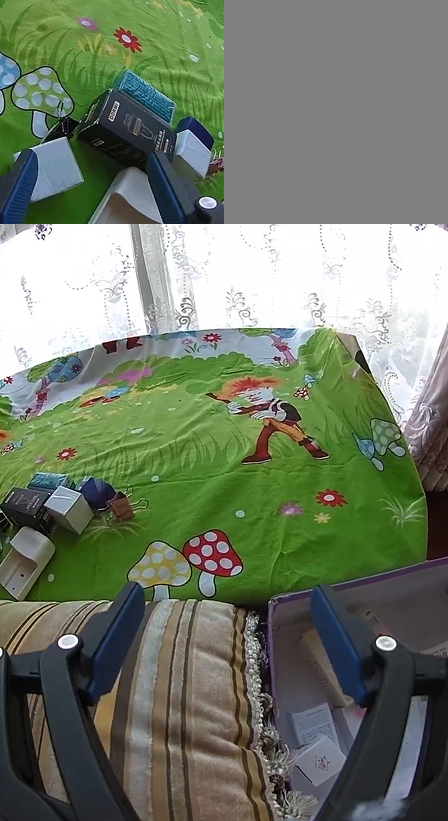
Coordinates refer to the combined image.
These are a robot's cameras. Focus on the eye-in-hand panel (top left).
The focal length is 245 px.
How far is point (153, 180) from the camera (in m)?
0.10
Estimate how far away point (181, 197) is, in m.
0.08
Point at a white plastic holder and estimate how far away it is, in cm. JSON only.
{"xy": [123, 220], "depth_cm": 20.1}
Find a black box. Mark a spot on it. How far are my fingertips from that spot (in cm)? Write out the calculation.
Where the fingertips would meet: pixel (90, 153), depth ≈ 13.1 cm
Black box: pixel (127, 133), depth ≈ 19.6 cm
Ahead = object depth - fingertip depth = 19.6 - 13.1 = 6.5 cm
Right of the fingertips ≈ 3.0 cm
Down from the fingertips ≈ 0.1 cm
Distance = sqrt(ahead^2 + right^2 + down^2) = sqrt(6.5^2 + 3.0^2 + 0.1^2) = 7.2 cm
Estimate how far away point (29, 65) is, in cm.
22.7
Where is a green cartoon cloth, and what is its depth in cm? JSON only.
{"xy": [16, 22], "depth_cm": 23.8}
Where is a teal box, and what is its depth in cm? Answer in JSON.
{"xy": [147, 96], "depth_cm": 24.0}
